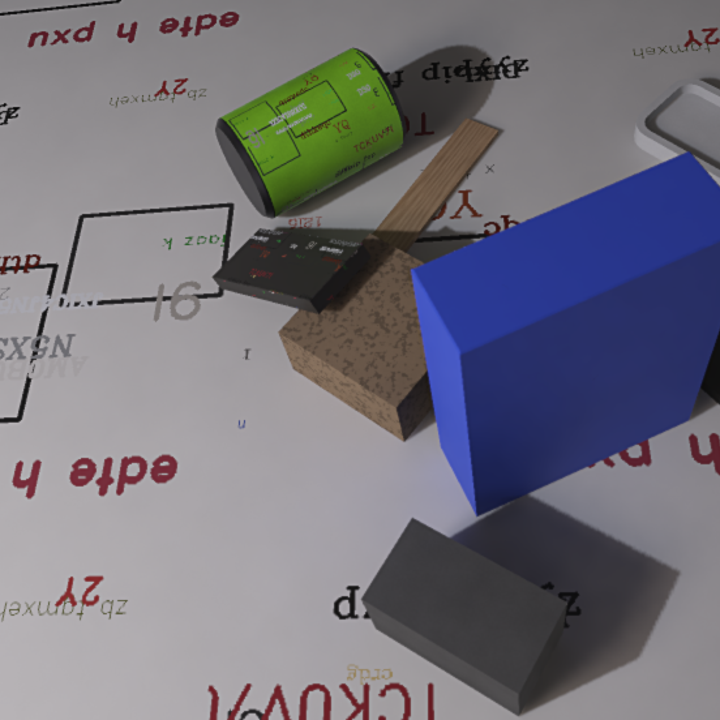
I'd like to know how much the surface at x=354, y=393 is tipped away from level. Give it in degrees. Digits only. 90
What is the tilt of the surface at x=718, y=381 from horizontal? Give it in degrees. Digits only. 1
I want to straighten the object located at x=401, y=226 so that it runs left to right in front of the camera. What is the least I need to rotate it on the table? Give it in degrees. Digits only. 55
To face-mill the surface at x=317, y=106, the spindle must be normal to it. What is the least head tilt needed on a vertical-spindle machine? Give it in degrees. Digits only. 23
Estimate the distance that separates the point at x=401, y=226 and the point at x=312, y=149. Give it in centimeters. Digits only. 7.8
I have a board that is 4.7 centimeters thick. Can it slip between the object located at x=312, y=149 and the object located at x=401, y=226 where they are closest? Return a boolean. false
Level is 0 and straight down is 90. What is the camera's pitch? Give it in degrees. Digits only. 58
